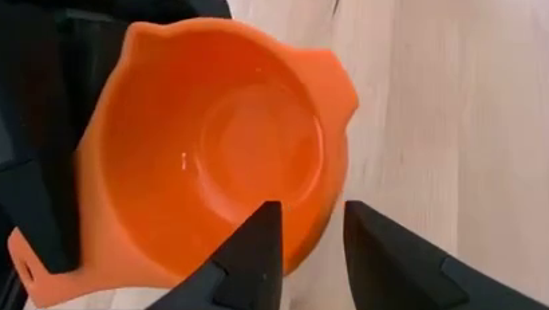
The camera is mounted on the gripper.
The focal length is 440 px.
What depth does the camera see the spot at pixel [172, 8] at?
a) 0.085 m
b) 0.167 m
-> b) 0.167 m
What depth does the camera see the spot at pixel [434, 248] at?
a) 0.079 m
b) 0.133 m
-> a) 0.079 m
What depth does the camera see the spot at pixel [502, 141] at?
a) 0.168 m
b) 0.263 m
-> b) 0.263 m
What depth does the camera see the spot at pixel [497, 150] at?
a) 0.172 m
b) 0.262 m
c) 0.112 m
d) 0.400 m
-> b) 0.262 m
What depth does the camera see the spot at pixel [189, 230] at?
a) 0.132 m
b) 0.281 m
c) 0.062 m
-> a) 0.132 m
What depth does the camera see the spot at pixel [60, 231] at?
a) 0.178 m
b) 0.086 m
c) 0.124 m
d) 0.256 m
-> c) 0.124 m
